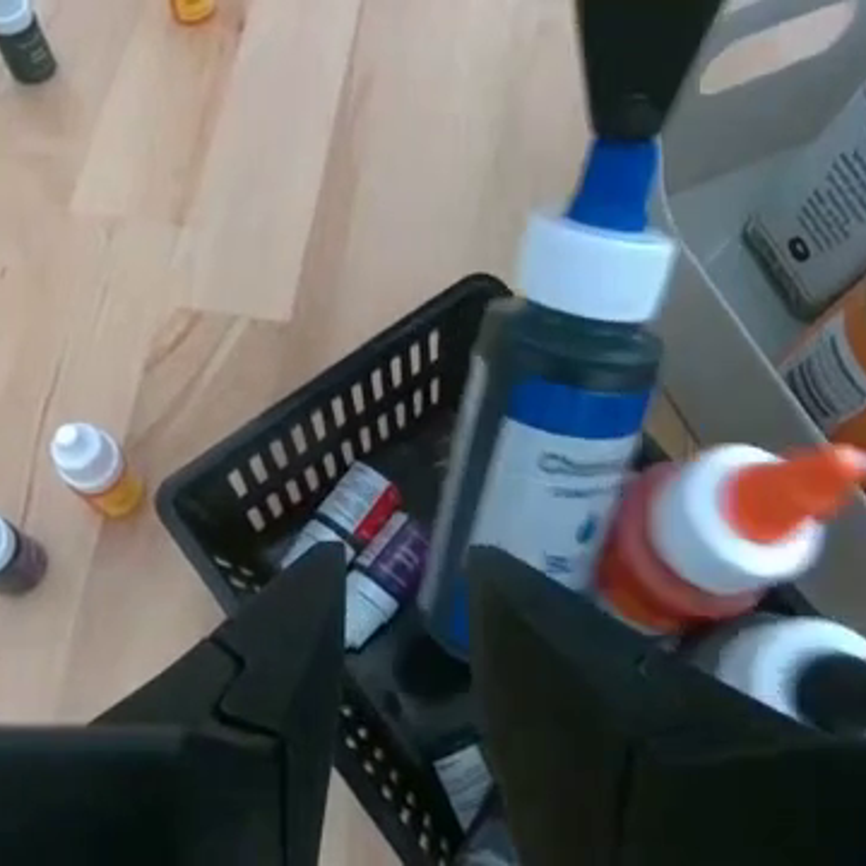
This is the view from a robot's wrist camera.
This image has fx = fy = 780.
<question>If this photo were printed on thin paper and viewed from the printed side, on which side would the white cap located at (x=590, y=268) be: left or right? Format: JSON</question>
<answer>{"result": "right"}</answer>
<question>Suppose a sheet of paper hides the photo's right half. Would most of the white cap located at (x=590, y=268) be hidden? Format: JSON</question>
<answer>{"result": "yes"}</answer>
